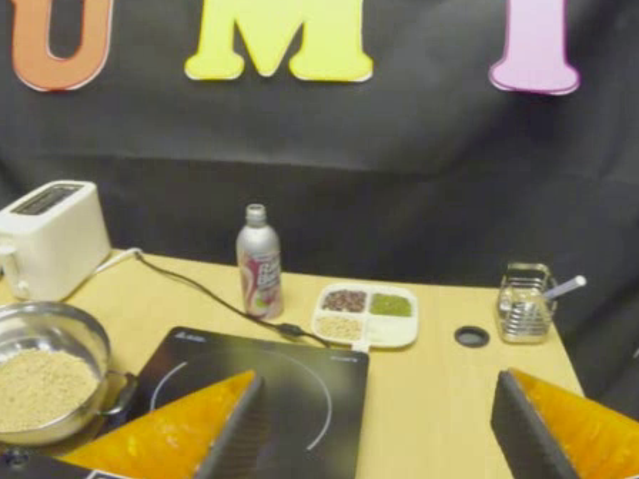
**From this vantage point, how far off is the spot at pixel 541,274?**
roughly 63.5 centimeters

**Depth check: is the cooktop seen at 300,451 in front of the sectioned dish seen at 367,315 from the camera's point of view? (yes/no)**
yes

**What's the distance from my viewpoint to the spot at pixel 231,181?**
roughly 91.4 centimeters

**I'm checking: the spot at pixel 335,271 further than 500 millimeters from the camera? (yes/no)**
yes

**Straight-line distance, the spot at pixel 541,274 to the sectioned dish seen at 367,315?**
roughly 28.0 centimeters

